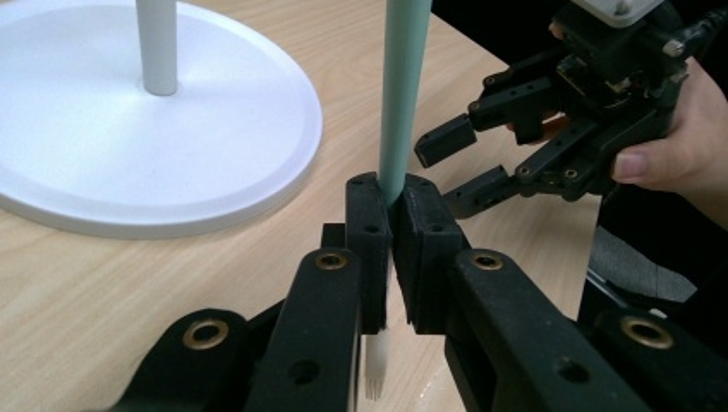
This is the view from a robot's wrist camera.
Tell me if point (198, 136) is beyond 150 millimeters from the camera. Yep
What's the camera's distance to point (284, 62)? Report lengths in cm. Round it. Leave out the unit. 29
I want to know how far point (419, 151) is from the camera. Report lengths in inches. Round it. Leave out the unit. 10
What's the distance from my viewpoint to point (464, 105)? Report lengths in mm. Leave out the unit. 375
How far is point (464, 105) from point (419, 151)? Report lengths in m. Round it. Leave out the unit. 0.16
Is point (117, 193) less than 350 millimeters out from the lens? Yep
